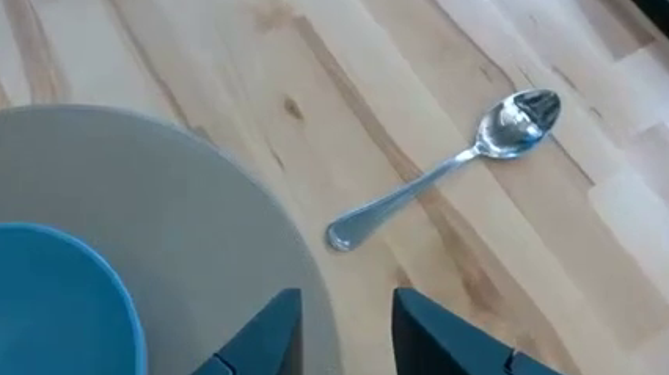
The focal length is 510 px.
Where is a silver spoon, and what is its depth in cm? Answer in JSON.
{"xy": [438, 171], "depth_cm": 34.5}
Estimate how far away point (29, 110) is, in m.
0.360
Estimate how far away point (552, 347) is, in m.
0.309
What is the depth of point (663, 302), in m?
0.318
